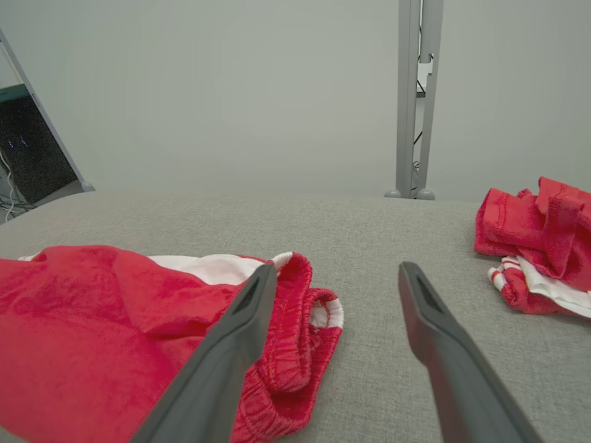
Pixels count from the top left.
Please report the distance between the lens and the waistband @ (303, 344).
16.8 centimetres.
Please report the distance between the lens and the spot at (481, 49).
45.8 centimetres.
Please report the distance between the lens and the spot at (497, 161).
53.6 centimetres.
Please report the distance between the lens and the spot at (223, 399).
6.7 centimetres.
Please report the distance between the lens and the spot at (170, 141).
77.6 centimetres.
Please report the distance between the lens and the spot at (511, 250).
22.6 centimetres.
